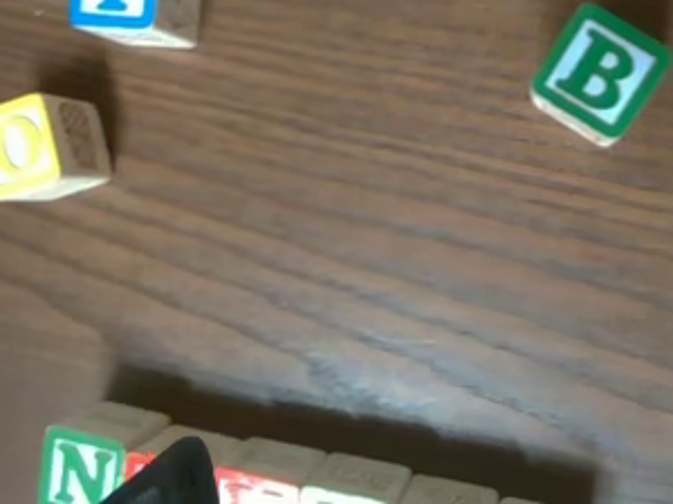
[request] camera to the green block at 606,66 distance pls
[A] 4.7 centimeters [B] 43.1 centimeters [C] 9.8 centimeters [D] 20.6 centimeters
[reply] D
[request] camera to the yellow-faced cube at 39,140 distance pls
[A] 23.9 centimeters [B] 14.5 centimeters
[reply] A
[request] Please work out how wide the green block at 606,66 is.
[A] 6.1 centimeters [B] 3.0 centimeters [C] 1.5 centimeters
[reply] B
